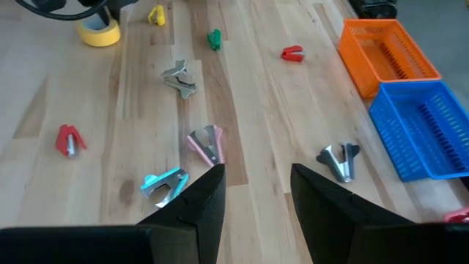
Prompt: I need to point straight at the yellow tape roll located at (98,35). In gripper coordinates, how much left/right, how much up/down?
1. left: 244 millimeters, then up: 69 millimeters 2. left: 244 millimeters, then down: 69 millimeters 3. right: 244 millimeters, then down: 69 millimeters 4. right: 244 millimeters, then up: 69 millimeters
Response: 1

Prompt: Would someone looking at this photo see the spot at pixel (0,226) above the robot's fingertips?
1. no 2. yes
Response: 1

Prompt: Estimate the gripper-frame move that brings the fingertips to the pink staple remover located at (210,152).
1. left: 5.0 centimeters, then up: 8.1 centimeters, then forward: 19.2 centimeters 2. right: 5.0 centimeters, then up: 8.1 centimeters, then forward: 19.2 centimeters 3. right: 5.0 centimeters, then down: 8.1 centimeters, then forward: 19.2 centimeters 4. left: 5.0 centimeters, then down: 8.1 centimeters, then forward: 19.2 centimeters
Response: 4

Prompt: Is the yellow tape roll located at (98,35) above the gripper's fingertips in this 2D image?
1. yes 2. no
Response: 1

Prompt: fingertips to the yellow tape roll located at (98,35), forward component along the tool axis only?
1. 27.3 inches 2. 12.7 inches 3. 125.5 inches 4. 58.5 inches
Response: 2

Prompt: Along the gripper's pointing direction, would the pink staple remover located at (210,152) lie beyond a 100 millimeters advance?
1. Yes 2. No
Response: 1

